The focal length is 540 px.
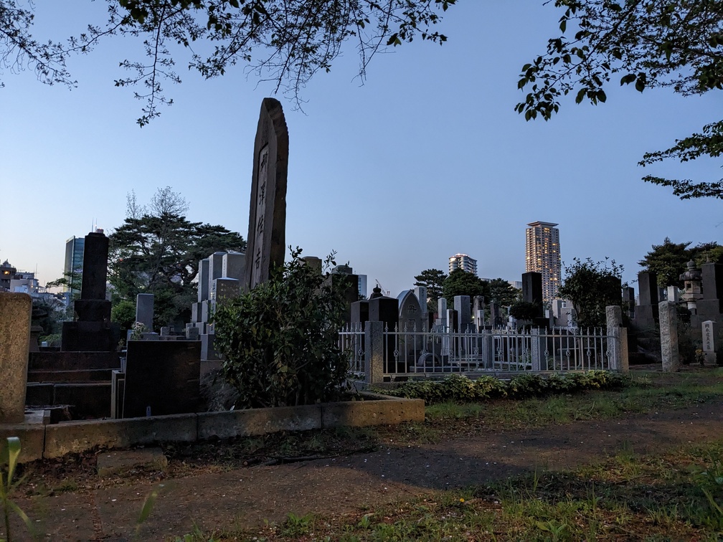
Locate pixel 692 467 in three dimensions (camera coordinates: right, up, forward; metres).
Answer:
(2.37, -1.40, 3.88)

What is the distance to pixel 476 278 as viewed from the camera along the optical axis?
147 ft

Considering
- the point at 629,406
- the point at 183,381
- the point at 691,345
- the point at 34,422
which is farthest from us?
the point at 691,345

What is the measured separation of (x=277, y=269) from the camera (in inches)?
236

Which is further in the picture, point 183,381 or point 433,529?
point 183,381

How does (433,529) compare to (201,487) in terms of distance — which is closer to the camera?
(433,529)

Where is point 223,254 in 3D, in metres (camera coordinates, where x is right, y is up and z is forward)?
(-5.16, 0.60, 20.23)

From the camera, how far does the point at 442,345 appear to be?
437 inches

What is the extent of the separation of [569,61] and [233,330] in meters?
4.20

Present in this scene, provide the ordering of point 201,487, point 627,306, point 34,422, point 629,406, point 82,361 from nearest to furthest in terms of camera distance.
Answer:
1. point 201,487
2. point 34,422
3. point 629,406
4. point 82,361
5. point 627,306

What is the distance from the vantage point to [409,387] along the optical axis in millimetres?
7738

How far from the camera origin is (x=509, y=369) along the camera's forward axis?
10570 mm

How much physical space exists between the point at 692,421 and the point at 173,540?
20.0 feet

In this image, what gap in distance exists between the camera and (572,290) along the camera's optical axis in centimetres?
1662

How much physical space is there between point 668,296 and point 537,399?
23958mm

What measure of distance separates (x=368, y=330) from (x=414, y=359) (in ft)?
7.10

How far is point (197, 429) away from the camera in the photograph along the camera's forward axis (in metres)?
4.96

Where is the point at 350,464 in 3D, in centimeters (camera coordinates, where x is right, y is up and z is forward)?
(-9, -154, 429)

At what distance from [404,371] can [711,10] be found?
23.2 ft

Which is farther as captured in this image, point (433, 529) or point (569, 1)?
point (569, 1)

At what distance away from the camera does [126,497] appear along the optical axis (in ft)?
11.6

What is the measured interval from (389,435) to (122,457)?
242cm

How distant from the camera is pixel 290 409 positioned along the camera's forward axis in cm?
536
